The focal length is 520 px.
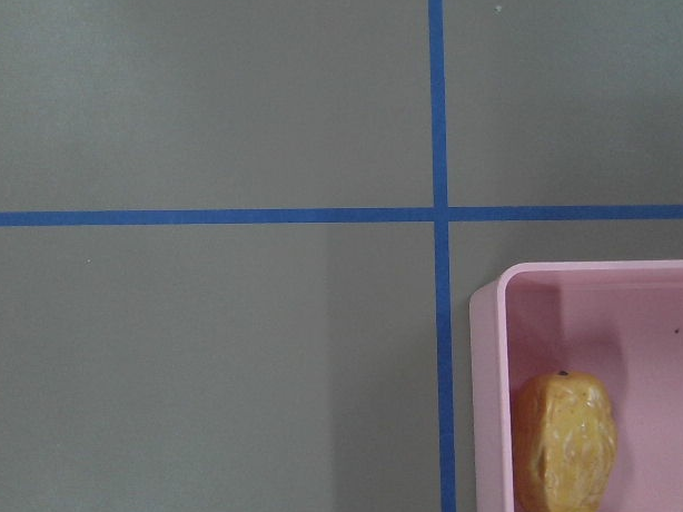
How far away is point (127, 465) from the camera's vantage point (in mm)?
353

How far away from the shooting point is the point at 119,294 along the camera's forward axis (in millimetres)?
363

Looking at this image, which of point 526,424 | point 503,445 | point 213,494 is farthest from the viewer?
point 213,494

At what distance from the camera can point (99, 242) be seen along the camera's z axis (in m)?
0.367

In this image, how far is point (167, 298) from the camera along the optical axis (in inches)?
14.27

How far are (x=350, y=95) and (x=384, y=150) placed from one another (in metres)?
0.047

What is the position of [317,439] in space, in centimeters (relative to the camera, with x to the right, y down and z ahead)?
(-1.6, 12.5, 35.2)

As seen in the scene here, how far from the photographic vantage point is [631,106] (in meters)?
0.369

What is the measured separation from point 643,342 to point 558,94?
0.601 feet

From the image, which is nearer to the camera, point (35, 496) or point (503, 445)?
point (503, 445)

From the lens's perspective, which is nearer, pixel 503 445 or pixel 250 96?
pixel 503 445

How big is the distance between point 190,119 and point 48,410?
0.743ft

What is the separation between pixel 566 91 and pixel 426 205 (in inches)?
5.13

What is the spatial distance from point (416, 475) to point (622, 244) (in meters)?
0.214

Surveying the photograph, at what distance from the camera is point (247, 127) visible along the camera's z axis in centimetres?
37.2

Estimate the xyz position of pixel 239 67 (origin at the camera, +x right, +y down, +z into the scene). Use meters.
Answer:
(-0.074, -0.137, 0.376)

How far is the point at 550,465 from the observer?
0.294 m

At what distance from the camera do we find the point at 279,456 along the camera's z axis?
352 mm

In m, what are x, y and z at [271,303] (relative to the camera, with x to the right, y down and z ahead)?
(-0.049, 0.033, 0.361)

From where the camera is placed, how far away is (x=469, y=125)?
14.57 inches

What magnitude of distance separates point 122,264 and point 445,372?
23.8cm

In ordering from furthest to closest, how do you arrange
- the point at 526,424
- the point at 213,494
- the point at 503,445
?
the point at 213,494 → the point at 526,424 → the point at 503,445
